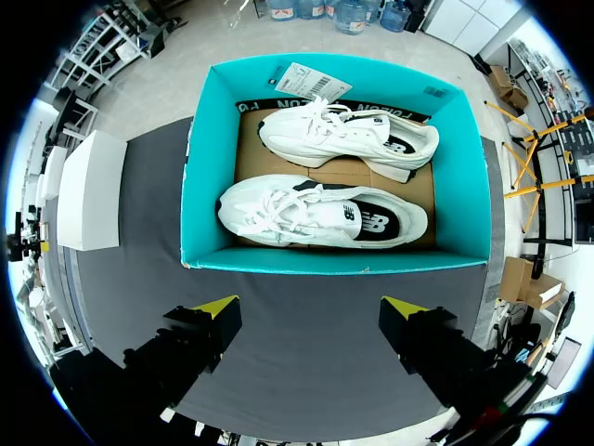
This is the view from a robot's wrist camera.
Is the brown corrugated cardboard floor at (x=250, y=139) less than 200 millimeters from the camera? no
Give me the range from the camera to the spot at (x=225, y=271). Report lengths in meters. ~0.344 meters
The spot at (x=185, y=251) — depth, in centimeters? ~18.8 centimeters
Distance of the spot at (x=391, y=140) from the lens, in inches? ~11.5 inches
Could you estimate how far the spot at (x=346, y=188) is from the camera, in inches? ~10.1 inches
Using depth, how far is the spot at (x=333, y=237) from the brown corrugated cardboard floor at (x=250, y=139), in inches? ~10.0 inches
